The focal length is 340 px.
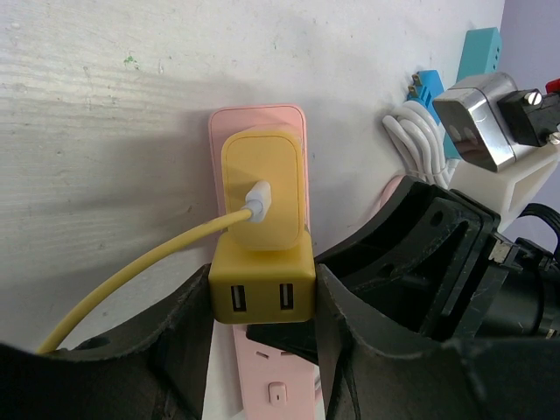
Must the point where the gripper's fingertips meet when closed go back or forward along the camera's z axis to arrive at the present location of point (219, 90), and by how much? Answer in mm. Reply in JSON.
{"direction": "forward", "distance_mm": 22}

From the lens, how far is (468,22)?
0.413m

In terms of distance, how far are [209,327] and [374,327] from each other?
6.7cm

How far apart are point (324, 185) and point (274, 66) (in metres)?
0.092

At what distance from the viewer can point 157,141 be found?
0.497 ft

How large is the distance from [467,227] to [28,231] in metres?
0.173

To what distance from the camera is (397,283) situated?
16.0cm

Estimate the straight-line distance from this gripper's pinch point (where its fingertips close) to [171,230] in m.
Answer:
0.053

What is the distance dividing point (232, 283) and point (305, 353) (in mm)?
80

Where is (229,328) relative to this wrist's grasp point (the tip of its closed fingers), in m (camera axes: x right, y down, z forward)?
(-0.026, 0.045, 0.057)

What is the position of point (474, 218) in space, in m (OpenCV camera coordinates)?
(0.083, 0.002, 0.148)

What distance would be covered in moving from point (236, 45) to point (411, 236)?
0.421 ft

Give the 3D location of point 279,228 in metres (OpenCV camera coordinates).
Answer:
(-0.002, 0.006, 0.123)

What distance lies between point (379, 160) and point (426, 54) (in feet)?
0.428

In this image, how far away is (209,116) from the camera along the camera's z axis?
0.516 ft

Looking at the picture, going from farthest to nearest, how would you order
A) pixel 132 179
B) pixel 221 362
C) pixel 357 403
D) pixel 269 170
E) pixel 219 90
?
pixel 221 362
pixel 219 90
pixel 132 179
pixel 269 170
pixel 357 403

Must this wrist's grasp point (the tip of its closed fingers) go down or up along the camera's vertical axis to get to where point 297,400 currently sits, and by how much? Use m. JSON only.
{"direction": "down", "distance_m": 0.086}

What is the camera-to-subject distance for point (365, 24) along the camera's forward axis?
0.825 ft

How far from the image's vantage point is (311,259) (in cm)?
13.3

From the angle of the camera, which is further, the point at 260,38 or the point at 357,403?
the point at 260,38

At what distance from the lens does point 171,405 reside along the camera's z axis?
0.081m

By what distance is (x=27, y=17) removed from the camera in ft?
0.365

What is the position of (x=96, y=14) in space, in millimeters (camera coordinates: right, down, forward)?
(-70, -74, 125)

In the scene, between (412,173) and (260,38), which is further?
(412,173)

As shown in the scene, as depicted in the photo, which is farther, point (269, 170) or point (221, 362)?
point (221, 362)

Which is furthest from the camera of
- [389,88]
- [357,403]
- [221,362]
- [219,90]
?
[389,88]

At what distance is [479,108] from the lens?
150 millimetres
